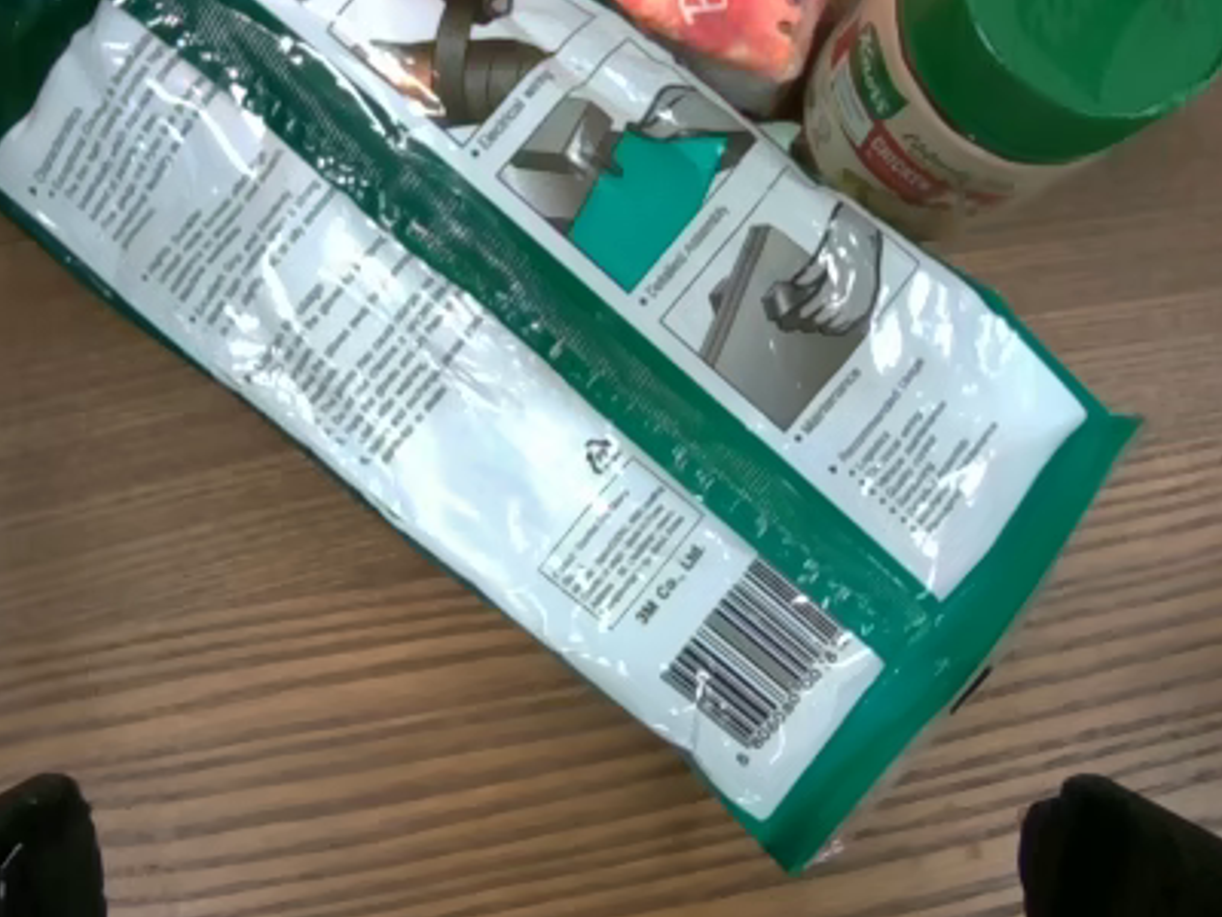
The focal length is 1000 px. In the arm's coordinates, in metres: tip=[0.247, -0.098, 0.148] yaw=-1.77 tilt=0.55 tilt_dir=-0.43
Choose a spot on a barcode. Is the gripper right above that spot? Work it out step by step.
Barcode: pixel (768, 640)
Spot straight below the gripper: (488, 654)
Offset right in the picture ~ 0.063 m
Offset up in the picture ~ 0.006 m
Picture right, in the arm's axes = (cos(yaw), sin(yaw)) = (cos(-1.77), sin(-1.77)) = (-0.198, -0.980)
Picture up, in the arm's axes = (-sin(yaw), cos(yaw)) = (0.980, -0.198)
Move = offset right * picture right + offset up * picture up = 0.063 * (-0.198, -0.980) + 0.006 * (0.980, -0.198) = (-0.007, -0.063) m
Goal = tip + move = (0.247, -0.098) + (-0.007, -0.063) = (0.240, -0.161) m
Length of the move = sqrt((-0.007)**2 + (-0.063)**2) = 0.063 m
Lined up (within 0.02 m)? 0.063 >= 0.02, so no
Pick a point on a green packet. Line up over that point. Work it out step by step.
Green packet: pixel (734, 441)
Spot straight below the gripper: (488, 654)
Offset right in the picture ~ 0.053 m
Offset up in the picture ~ 0.051 m
Picture right, in the arm's axes = (cos(yaw), sin(yaw)) = (cos(-1.77), sin(-1.77)) = (-0.198, -0.980)
Picture up, in the arm's axes = (-sin(yaw), cos(yaw)) = (0.980, -0.198)
Move = offset right * picture right + offset up * picture up = 0.053 * (-0.198, -0.980) + 0.051 * (0.980, -0.198) = (0.039, -0.062) m
Goal = tip + move = (0.247, -0.098) + (0.039, -0.062) = (0.286, -0.160) m
Length of the move = sqrt(0.039**2 + (-0.062)**2) = 0.073 m
Lined up already (within 0.02 m)? 0.073 >= 0.02, so no
